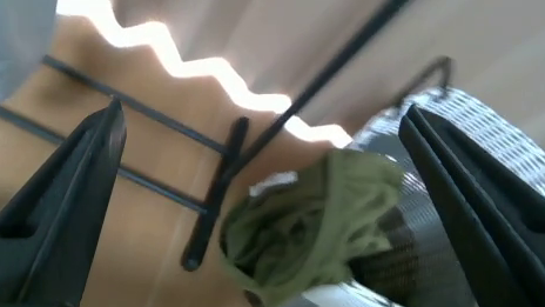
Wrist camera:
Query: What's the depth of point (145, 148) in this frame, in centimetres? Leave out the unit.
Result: 77.0
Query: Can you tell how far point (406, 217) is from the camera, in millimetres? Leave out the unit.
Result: 880
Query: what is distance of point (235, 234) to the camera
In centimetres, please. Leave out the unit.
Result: 46.2
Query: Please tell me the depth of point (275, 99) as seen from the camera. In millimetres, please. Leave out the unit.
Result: 976
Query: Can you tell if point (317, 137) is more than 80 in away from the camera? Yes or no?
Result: no
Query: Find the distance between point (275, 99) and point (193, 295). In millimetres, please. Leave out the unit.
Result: 504
